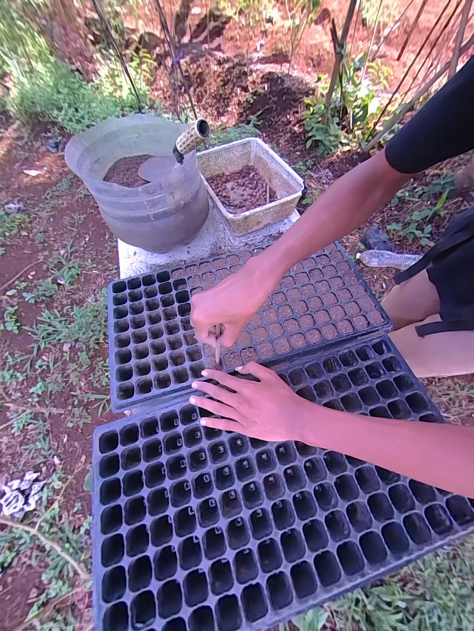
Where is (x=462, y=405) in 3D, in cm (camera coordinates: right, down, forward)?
(104.9, 42.1, 102.0)

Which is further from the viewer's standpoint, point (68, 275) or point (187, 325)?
point (68, 275)

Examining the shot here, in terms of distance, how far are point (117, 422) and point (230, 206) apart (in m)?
0.58

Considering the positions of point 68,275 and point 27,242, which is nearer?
point 68,275

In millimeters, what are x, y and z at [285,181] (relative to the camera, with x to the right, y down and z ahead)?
(130, -357, 584)

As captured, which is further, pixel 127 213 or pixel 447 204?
pixel 447 204

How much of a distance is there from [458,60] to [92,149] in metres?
2.06

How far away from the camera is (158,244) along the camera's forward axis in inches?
19.34

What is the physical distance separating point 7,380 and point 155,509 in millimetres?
1436

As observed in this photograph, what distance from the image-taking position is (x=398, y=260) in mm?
1230

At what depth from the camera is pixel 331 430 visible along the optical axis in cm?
28.0

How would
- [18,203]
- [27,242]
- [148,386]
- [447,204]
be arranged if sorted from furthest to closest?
[18,203], [27,242], [447,204], [148,386]

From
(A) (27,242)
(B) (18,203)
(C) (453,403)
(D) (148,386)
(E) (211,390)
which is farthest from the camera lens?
(B) (18,203)

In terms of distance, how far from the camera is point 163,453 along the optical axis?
328 millimetres

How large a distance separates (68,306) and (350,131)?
252.8 centimetres

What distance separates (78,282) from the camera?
1.41 meters

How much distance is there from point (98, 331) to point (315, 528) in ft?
4.12

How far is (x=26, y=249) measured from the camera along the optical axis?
5.003ft

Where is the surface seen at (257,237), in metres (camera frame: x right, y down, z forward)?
(0.055, -0.206, 0.580)

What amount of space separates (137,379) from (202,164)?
0.61 meters

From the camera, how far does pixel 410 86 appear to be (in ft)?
5.62

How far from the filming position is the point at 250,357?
0.39 meters

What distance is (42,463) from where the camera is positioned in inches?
40.10
